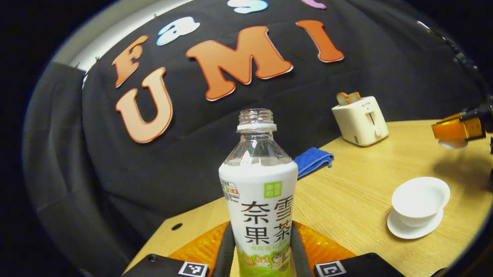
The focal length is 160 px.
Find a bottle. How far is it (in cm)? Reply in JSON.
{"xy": [257, 170], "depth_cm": 10.2}
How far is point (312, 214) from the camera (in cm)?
29.1
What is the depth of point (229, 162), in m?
0.114
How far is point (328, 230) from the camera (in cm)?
22.9
